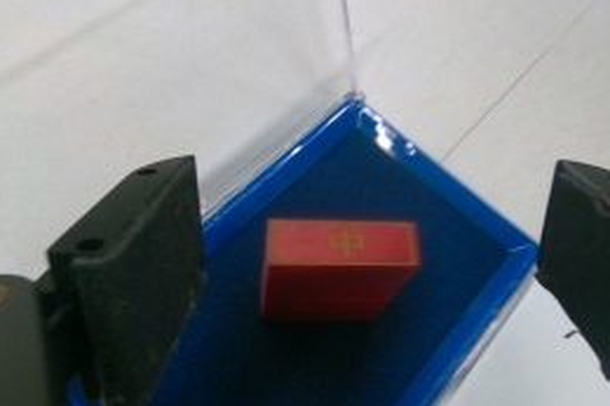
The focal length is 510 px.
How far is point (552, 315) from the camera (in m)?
0.17
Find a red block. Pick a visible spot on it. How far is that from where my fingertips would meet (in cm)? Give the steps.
Where the fingertips would meet: at (360, 217), depth ≈ 10.8 cm
Red block: at (339, 268), depth ≈ 10.9 cm
Forward = object depth - fingertip depth = 10.9 - 10.8 = 0.1 cm
Right of the fingertips ≈ -0.5 cm
Down from the fingertips ≈ 1.1 cm
Distance = sqrt(forward^2 + right^2 + down^2) = sqrt(0.1^2 + (-0.5)^2 + 1.1^2) = 1.2 cm
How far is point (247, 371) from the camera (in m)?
0.14
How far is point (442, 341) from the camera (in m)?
0.15
